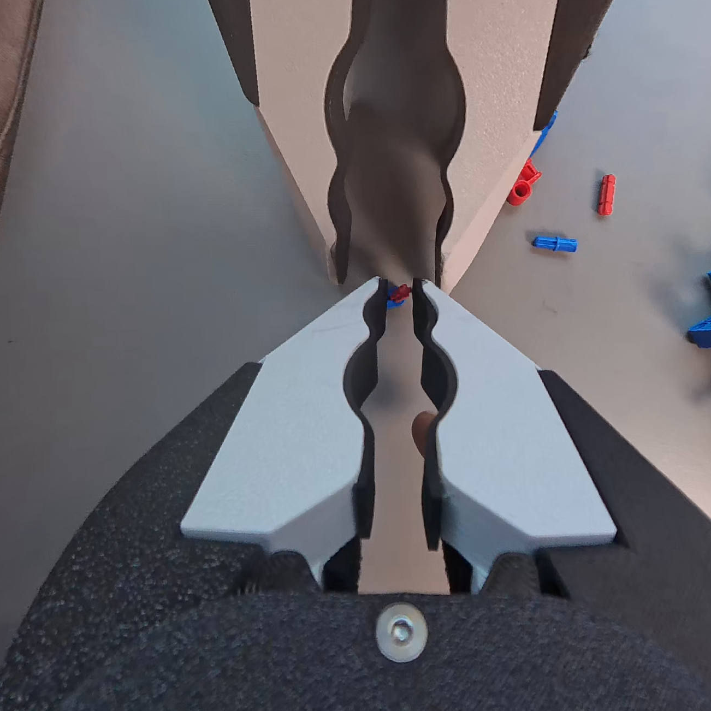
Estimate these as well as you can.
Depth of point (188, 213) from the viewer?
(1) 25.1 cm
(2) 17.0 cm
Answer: (2) 17.0 cm
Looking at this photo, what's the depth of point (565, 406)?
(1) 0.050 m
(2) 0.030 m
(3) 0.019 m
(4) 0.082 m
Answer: (4) 0.082 m
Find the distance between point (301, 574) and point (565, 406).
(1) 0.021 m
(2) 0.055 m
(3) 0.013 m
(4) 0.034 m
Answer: (2) 0.055 m
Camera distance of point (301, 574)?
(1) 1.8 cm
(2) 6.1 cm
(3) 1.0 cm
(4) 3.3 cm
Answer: (2) 6.1 cm
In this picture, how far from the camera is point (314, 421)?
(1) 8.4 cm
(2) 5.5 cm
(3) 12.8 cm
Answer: (1) 8.4 cm
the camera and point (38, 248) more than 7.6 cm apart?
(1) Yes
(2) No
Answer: (1) Yes
